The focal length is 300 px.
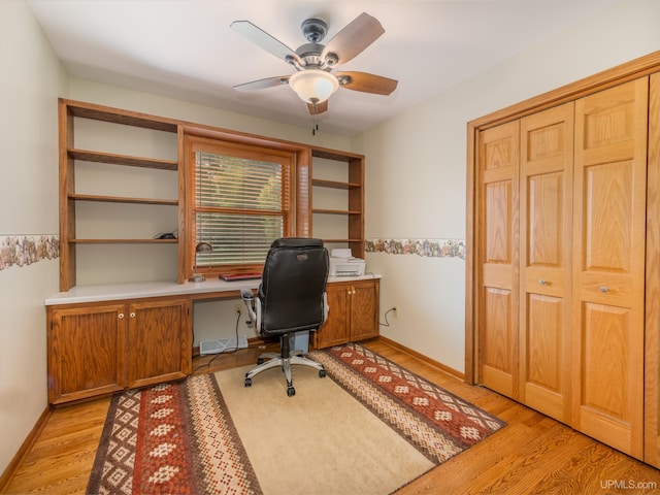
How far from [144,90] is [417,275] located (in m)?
3.00

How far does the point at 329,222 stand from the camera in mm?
3705

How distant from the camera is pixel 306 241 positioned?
213cm

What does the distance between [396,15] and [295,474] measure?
2.52 meters

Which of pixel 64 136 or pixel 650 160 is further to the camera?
pixel 64 136

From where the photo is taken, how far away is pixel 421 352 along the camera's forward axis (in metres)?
2.84

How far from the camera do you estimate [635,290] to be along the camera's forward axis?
61.6 inches

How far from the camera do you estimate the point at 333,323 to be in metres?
3.06

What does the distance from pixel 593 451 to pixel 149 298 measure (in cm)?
295

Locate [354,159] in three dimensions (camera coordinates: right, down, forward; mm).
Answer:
(300, -1091, 3674)

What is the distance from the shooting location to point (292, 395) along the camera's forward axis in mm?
2146

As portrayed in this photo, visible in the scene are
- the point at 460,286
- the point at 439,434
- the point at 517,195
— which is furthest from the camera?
the point at 460,286

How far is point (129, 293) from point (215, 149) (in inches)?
63.3

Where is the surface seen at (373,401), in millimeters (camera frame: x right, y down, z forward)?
(309, 1088, 2096)

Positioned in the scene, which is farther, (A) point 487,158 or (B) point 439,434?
(A) point 487,158

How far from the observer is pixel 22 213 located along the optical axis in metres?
1.59

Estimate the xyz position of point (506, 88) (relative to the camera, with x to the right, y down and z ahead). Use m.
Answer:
(1.27, -1.14, 2.13)

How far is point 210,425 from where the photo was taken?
5.97 feet

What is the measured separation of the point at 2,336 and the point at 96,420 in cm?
85

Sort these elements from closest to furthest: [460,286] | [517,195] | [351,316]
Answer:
1. [517,195]
2. [460,286]
3. [351,316]

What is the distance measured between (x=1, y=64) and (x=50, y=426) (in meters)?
2.01

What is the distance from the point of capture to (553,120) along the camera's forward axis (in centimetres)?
189
